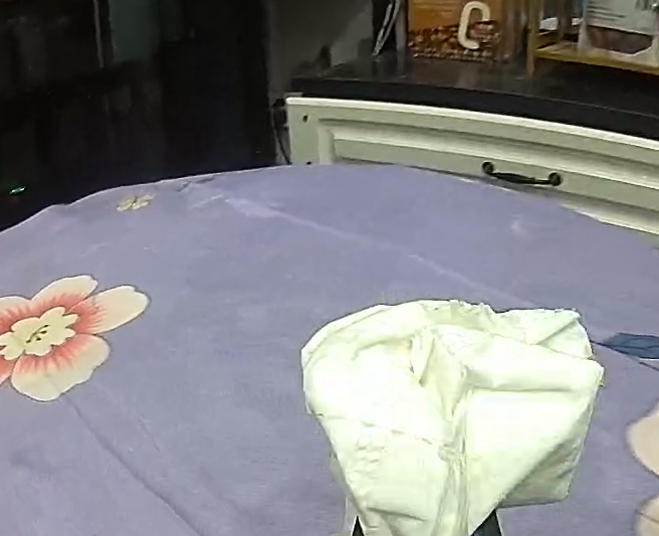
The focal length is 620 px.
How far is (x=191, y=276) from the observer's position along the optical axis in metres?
0.435

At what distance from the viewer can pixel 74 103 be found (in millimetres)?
1472

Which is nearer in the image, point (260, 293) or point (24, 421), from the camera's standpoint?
point (24, 421)

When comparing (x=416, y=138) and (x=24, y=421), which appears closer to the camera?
(x=24, y=421)

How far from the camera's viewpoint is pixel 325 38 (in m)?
1.380

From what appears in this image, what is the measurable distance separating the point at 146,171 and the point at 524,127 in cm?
110.3

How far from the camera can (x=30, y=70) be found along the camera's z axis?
172.8cm

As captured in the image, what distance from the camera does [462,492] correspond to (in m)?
0.101

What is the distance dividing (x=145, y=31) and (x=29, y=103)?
1.172 ft

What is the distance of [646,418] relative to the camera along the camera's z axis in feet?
0.866

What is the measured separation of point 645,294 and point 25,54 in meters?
1.940

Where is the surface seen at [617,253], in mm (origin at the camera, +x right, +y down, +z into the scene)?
(209, -15, 419)

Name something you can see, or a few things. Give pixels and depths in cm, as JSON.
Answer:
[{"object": "purple floral tabletop", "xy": [186, 459], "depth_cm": 27.1}, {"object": "crumpled white tissue", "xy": [450, 420], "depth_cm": 11.0}]

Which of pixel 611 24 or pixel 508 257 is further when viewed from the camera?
pixel 611 24

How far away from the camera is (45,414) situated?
1.017 feet

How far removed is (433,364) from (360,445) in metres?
0.024

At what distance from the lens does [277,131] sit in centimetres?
151.2

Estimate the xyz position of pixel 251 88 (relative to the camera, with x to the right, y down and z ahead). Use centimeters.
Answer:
(-19.8, -43.9, 146.6)
